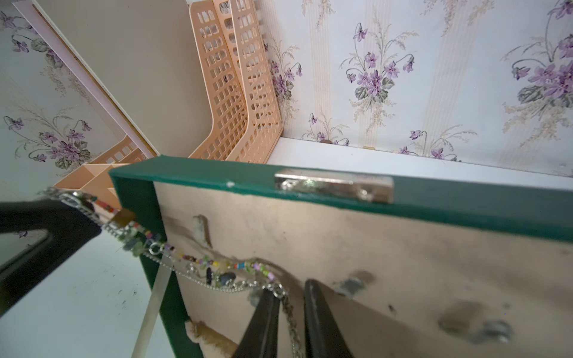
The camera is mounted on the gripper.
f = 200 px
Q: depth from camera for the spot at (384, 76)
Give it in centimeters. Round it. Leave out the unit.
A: 36
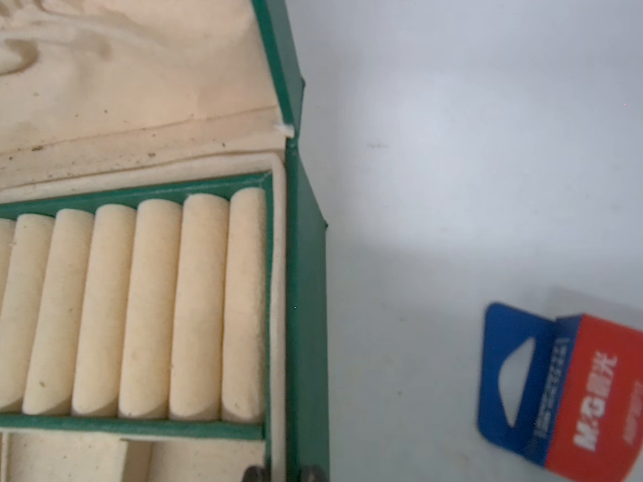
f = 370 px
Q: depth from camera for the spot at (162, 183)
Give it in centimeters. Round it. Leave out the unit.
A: 11
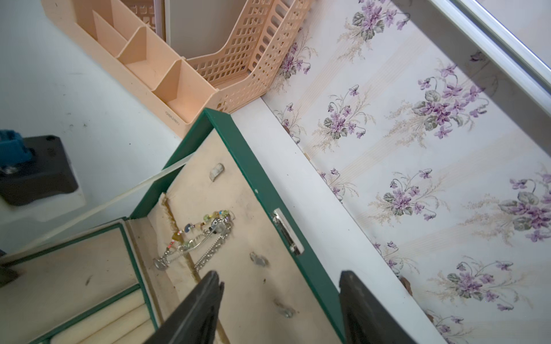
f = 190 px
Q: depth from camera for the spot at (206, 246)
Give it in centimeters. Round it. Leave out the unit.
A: 20
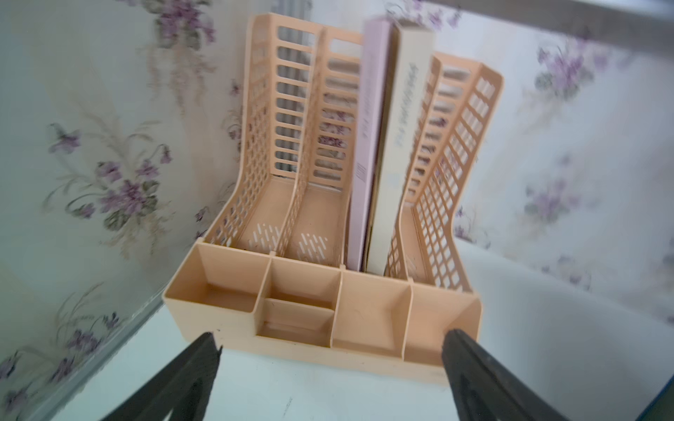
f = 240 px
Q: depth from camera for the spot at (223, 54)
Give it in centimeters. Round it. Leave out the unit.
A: 32
